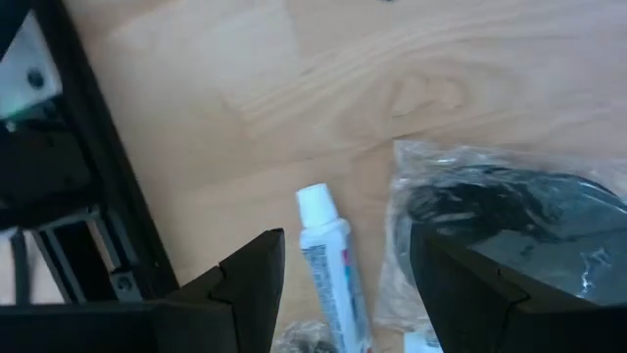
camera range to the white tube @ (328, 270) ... 15.2 cm
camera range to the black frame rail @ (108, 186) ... 17.7 cm
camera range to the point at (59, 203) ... 15.4 cm
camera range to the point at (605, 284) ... 12.9 cm
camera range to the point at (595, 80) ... 12.1 cm
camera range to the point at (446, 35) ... 13.0 cm
